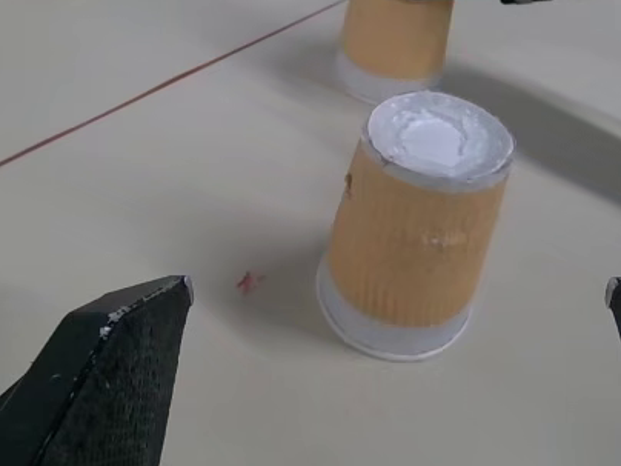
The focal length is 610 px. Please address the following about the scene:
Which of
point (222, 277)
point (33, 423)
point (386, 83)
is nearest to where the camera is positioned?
point (33, 423)

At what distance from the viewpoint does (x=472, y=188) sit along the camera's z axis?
19.6 cm

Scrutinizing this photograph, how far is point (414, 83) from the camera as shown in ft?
1.15

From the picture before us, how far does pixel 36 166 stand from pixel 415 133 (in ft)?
0.58

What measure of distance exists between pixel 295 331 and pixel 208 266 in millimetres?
47

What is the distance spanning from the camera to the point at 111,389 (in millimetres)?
71

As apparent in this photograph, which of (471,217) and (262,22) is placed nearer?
(471,217)

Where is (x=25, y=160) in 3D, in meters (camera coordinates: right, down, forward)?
(-0.129, -0.033, 0.283)

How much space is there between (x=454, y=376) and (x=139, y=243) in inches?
5.45

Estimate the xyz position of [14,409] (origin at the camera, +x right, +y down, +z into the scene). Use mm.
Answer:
(-30, 18, 63)

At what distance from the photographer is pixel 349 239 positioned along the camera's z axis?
0.707 feet

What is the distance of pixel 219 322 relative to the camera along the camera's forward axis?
0.772 ft

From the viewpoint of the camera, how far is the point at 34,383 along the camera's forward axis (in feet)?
0.22

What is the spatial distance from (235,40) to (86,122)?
0.382 ft

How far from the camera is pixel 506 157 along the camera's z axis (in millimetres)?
200

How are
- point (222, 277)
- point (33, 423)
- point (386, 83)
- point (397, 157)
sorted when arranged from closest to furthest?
1. point (33, 423)
2. point (397, 157)
3. point (222, 277)
4. point (386, 83)

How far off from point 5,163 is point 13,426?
0.25 metres

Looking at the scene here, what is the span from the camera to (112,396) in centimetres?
7.2

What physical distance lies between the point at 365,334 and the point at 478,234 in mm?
58

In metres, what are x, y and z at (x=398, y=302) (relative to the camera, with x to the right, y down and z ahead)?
(0.032, 0.025, 0.221)

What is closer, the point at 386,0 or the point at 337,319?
the point at 337,319

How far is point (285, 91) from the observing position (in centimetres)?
35.0

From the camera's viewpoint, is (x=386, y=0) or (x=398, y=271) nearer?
(x=398, y=271)
